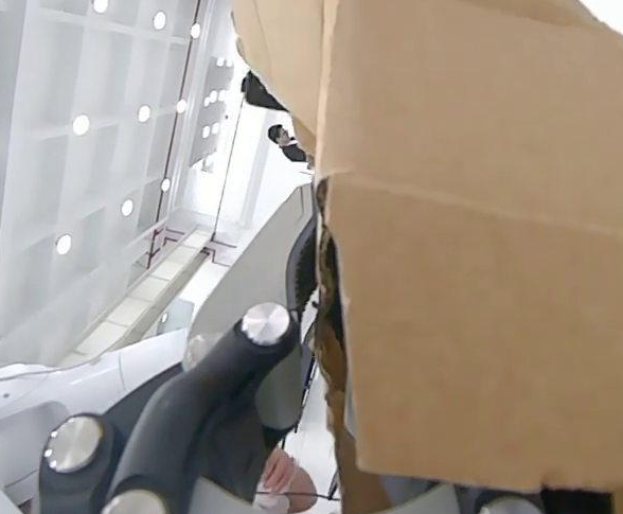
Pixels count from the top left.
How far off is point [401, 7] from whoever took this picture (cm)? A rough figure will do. Depth: 10 centimeters.
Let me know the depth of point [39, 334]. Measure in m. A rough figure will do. 5.39 meters or so.
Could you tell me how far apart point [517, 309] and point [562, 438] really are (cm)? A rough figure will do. Close to 2 centimeters.
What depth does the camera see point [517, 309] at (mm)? Its depth is about 73 millimeters.
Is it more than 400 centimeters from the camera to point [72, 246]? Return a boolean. True
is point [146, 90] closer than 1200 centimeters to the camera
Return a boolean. True
